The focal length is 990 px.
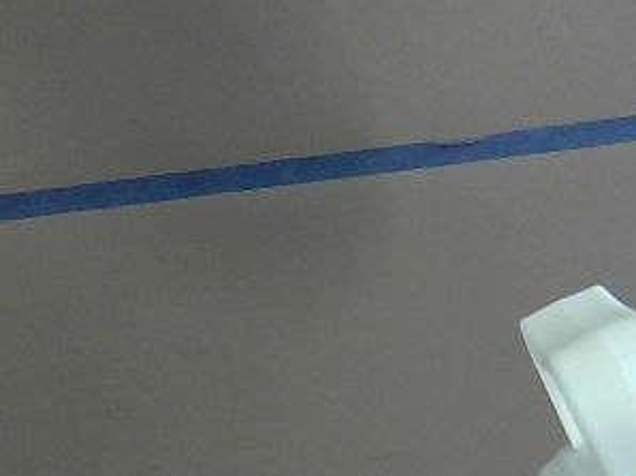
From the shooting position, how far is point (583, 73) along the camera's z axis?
0.388 meters

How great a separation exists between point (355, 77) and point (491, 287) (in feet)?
0.329

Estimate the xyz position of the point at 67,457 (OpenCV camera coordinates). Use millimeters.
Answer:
(-96, 86, 411)

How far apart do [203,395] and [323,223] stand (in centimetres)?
8.3

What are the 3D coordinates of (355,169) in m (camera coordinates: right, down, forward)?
(0.015, -0.027, 0.395)

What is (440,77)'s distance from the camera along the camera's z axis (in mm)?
391

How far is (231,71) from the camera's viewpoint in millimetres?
395

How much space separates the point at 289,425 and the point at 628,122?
183 millimetres

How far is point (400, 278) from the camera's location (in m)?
0.399

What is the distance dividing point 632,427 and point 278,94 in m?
0.274

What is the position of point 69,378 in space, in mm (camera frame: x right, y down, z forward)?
(-95, 54, 408)

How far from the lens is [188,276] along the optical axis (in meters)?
0.402

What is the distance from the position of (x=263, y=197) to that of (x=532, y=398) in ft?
0.445

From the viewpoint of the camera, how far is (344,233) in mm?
398

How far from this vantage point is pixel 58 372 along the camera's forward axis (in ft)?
1.339

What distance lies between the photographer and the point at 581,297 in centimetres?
17.8

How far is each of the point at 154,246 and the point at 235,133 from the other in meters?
0.054

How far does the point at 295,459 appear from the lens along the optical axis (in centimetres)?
40.7
